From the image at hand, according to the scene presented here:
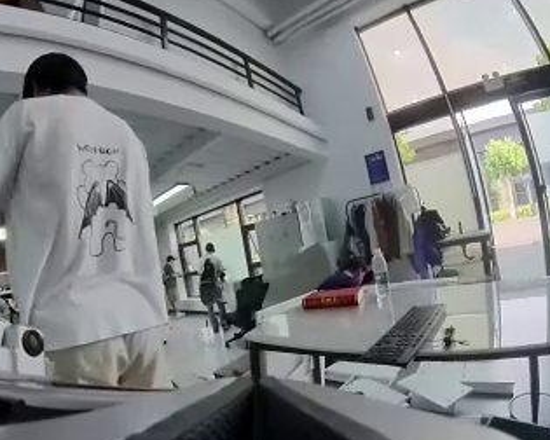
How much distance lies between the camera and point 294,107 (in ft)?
14.00

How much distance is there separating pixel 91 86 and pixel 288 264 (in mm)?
3395

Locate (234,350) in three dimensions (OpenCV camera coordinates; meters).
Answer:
(-0.562, 1.861, 3.445)

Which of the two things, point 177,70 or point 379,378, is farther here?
point 177,70

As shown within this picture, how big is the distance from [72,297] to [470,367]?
205.7 centimetres

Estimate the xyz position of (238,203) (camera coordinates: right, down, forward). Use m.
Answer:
(-0.744, -0.346, 5.338)

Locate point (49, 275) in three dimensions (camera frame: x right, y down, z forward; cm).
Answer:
(-50.2, 11.1, 46.0)

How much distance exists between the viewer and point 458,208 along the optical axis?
3.32 metres

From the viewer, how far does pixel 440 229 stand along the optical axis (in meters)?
3.03

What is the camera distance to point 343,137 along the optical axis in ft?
13.31

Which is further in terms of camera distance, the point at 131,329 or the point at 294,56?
the point at 294,56

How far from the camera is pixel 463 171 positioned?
3.31 metres

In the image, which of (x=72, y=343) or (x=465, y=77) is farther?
(x=465, y=77)

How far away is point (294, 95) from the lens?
14.200ft

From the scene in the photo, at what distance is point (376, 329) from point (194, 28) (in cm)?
340.5

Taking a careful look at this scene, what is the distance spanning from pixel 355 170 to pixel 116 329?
3.91 m

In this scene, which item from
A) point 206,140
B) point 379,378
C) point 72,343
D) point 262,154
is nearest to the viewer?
point 72,343

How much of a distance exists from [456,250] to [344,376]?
8.595 ft

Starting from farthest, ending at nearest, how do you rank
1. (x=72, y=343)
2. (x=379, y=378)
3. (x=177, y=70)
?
(x=177, y=70)
(x=379, y=378)
(x=72, y=343)

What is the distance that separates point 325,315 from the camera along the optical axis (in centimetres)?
108.8

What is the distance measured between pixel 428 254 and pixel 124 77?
365.7 centimetres

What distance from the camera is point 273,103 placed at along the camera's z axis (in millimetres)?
3188

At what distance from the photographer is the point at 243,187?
16.686 feet
